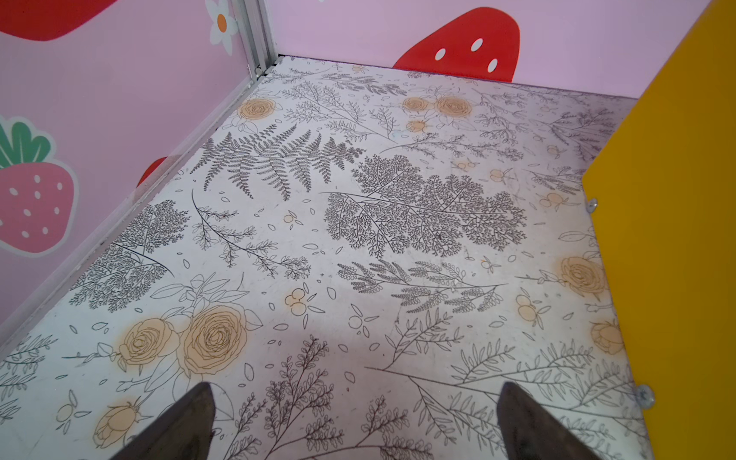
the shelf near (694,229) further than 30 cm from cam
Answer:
no
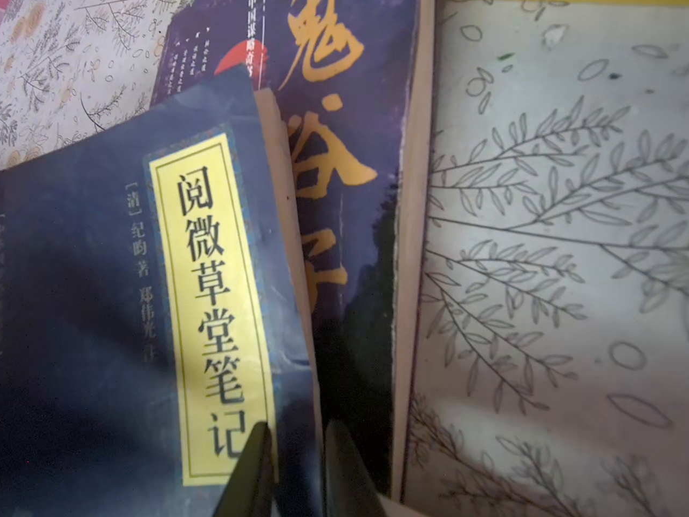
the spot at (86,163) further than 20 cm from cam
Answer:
no
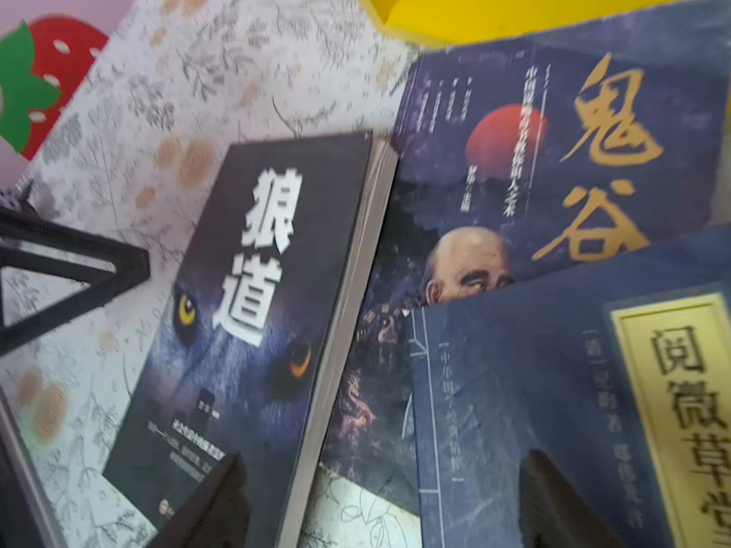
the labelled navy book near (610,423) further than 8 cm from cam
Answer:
yes
